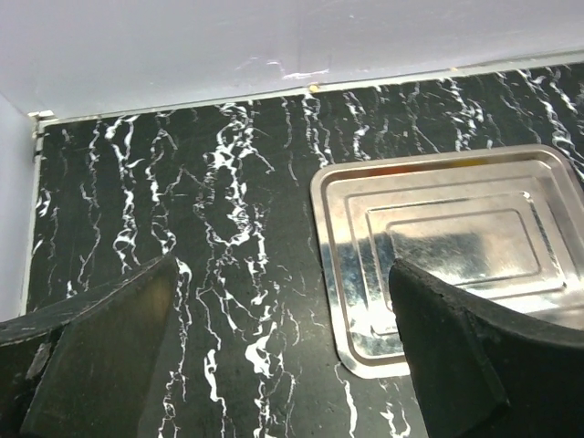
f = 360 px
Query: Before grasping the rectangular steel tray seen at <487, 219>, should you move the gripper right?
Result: yes
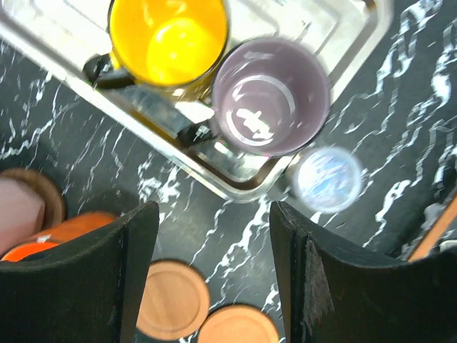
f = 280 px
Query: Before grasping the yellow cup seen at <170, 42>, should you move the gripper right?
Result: no
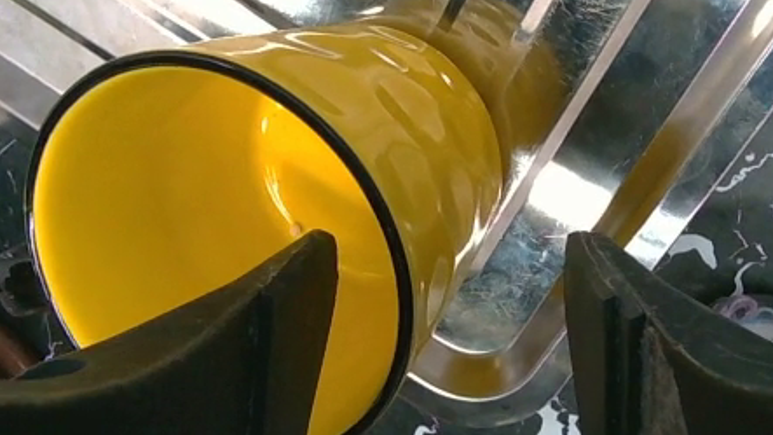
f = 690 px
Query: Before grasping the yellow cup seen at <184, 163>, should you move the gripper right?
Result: no
